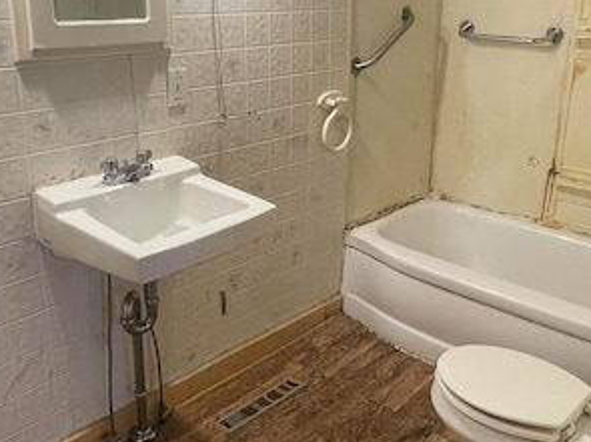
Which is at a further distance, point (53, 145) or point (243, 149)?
point (243, 149)

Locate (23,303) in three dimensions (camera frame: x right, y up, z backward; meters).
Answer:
(-0.76, -0.23, -1.78)

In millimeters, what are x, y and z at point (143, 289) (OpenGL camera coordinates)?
(-473, -209, -1976)

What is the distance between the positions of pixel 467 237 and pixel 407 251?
61 cm

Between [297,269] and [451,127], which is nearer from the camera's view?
[297,269]

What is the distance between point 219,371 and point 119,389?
16.7 inches

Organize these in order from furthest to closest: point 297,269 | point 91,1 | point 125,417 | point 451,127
point 451,127
point 297,269
point 125,417
point 91,1

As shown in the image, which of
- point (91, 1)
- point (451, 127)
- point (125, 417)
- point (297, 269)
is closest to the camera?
point (91, 1)

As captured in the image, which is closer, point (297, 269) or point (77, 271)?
point (77, 271)

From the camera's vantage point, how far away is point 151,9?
5.94 ft

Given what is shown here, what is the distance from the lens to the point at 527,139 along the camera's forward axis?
292cm

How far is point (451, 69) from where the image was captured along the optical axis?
3.07m

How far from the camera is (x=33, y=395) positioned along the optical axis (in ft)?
6.16

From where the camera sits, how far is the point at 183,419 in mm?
2248

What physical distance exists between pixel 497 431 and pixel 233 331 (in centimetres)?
111

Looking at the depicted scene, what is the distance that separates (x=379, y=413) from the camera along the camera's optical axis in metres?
2.30

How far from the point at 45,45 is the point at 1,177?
363 mm

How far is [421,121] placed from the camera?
122 inches

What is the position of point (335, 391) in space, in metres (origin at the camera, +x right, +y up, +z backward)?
(0.15, -0.64, -2.41)

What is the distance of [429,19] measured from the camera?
116 inches

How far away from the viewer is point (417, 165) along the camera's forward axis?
3186 mm

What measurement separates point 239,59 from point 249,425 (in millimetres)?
1263

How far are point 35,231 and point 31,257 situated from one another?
0.25 ft
